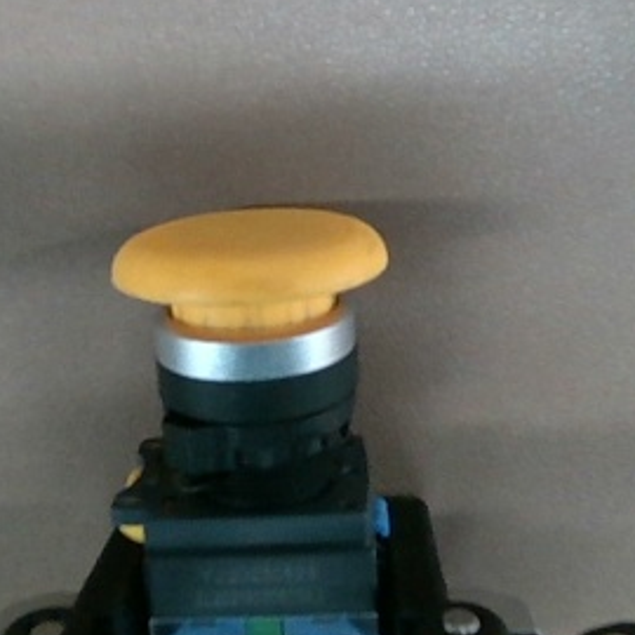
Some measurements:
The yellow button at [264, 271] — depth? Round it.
12 cm
